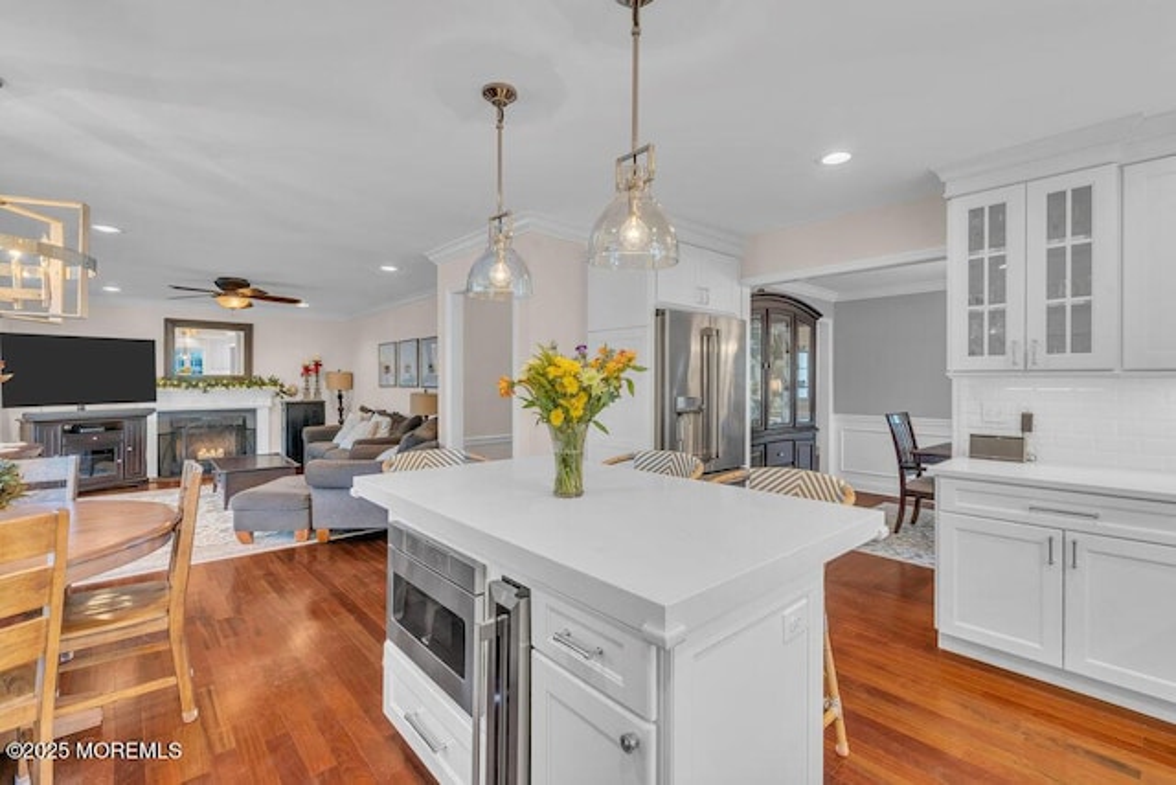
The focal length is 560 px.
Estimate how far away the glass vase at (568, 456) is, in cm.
190.5
